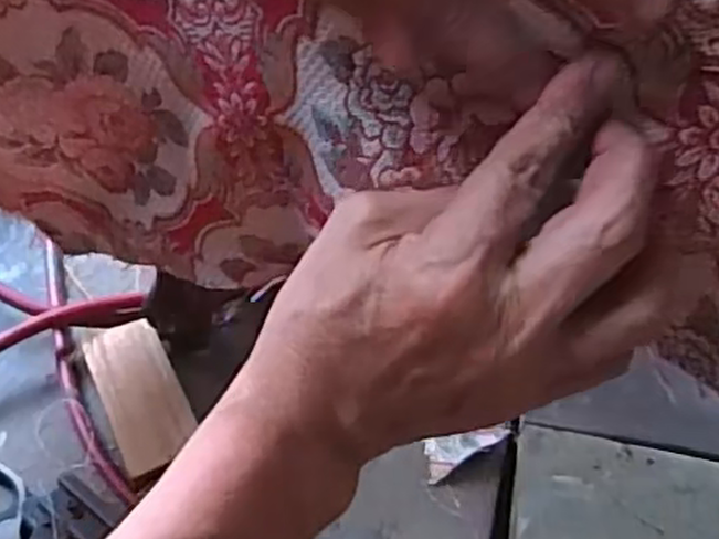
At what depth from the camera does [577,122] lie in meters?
0.28

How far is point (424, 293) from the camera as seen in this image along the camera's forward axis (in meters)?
0.25

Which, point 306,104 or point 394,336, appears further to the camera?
point 306,104

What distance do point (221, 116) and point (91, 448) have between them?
0.980 ft

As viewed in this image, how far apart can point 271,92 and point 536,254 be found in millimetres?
138

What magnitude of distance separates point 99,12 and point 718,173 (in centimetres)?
24.3

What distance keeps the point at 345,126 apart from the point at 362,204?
0.201 feet

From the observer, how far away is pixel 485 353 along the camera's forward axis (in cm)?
25.5

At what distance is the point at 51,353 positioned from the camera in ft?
2.02

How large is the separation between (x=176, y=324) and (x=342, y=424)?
33.7 centimetres

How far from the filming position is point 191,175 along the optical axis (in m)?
0.40

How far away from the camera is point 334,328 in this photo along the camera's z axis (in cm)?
26.5

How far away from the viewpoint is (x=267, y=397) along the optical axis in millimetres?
274

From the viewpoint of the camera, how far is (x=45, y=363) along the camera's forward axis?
0.61m

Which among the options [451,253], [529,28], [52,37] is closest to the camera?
[451,253]

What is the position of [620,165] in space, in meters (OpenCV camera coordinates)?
(0.078, -0.031, 0.267)

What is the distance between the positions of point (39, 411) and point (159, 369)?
0.298 feet

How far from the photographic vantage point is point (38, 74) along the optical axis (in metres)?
0.37

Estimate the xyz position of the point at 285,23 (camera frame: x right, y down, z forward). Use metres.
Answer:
(-0.028, -0.090, 0.318)

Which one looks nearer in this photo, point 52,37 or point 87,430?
point 52,37

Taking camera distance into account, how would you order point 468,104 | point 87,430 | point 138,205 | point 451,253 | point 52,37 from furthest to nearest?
point 87,430
point 138,205
point 52,37
point 468,104
point 451,253

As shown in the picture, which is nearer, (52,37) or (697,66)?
(697,66)

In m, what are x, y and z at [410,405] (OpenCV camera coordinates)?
(0.016, 0.045, 0.271)
